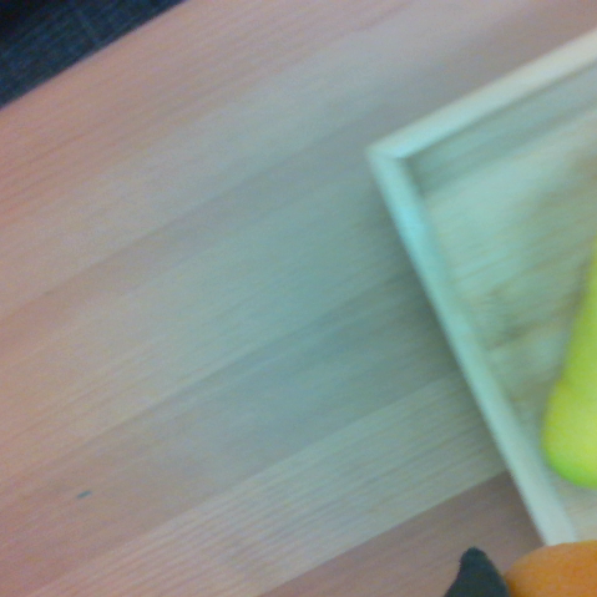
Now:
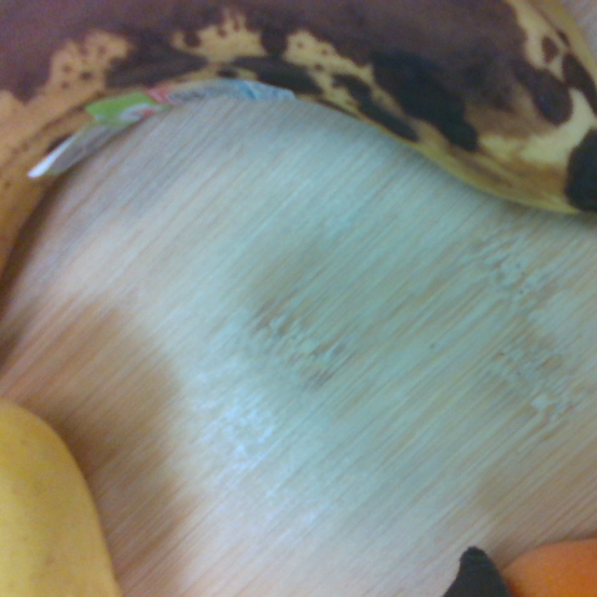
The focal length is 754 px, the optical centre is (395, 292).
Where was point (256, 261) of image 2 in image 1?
out of view
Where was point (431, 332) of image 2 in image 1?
out of view
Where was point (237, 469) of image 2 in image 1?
out of view
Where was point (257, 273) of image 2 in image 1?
out of view
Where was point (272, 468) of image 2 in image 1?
out of view
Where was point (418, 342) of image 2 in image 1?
out of view
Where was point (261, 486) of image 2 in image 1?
out of view
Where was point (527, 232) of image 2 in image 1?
out of view
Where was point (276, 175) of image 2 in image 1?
out of view
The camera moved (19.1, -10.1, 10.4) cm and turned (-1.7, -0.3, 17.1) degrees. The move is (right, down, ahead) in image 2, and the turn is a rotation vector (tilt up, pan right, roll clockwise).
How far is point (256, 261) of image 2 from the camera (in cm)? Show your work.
Same point in image 1: out of view, so can't triangulate
Depth ≈ 18.5 cm
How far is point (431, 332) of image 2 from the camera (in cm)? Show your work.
Same point in image 1: out of view, so can't triangulate
Depth ≈ 18.5 cm
